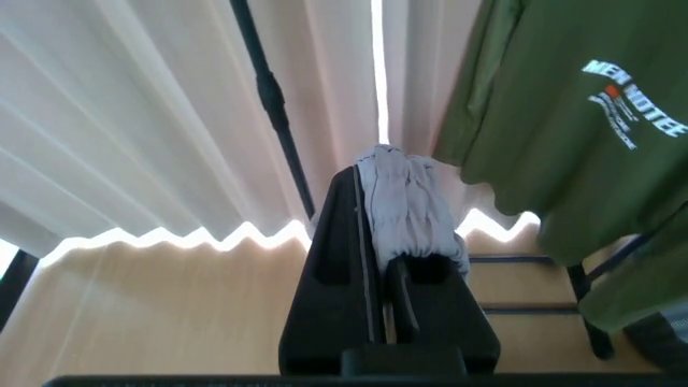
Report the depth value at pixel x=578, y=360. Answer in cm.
Approx. 94.9 centimeters
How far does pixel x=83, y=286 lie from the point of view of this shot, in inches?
Approx. 52.1 inches
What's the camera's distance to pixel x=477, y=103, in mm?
Approx. 643 millimeters
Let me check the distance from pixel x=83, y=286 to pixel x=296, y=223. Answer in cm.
Approx. 84.9 centimeters
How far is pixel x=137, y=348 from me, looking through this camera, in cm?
Approx. 117.4 centimeters
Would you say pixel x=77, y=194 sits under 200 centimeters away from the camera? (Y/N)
Y
